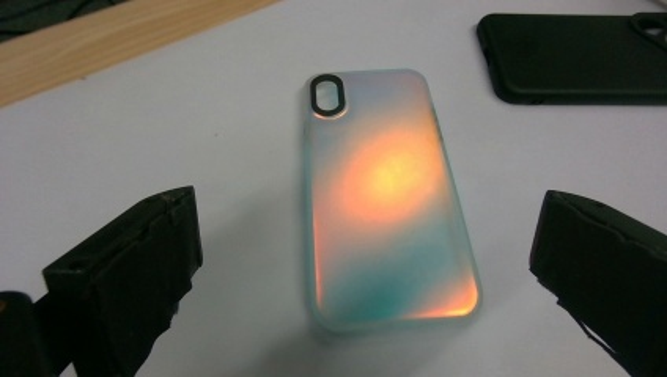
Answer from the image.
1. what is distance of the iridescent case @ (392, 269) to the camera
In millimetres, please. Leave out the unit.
160
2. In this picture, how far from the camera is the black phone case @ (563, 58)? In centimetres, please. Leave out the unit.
21.4
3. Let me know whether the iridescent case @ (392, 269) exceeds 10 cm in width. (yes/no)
No.
